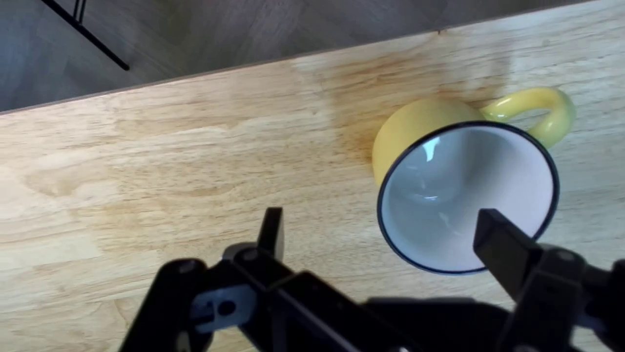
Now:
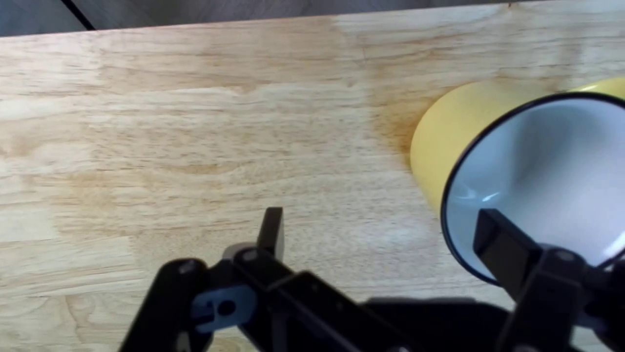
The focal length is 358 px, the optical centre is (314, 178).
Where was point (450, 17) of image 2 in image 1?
[389, 49]
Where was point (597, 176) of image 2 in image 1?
[518, 175]
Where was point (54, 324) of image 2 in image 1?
[108, 323]
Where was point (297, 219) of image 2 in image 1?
[288, 225]
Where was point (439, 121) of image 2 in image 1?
[383, 141]
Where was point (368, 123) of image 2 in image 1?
[335, 142]
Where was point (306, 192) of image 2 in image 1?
[292, 202]
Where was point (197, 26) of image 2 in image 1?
[185, 81]
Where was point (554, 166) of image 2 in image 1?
[493, 165]
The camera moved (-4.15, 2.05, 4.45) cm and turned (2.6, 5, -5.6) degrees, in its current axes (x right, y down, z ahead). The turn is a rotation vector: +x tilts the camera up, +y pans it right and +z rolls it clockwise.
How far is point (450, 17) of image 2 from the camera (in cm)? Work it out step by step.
In image 1: (389, 49)
Lens distortion: small
With the camera's turn undone = (389, 49) rotated by (-2.6, -5, 5.6) degrees = (367, 75)
Parallax in x = 367 − 450 = -83 px
Pixels from centre = 367 − 314 = 53 px
Depth = (focal length × move right − pixels from centre × move ahead) / parallax = (358 × (-4.15) − 53 × 4.45) / (-83) = (-1485.7 − 235.85) / (-83) = -1721.55 / (-83) = 20.7 cm
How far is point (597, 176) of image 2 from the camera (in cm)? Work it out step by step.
In image 1: (518, 175)
Lens distortion: small
With the camera's turn undone = (518, 175) rotated by (-2.6, -5, 5.6) degrees = (477, 209)
Parallax in x = 477 − 597 = -120 px
Pixels from centre = 477 − 314 = 163 px
Depth = (focal length × move right − pixels from centre × move ahead) / parallax = (358 × (-4.15) − 163 × 4.45) / (-120) = (-1485.7 − 725.35) / (-120) = -2211.05 / (-120) = 18.4 cm
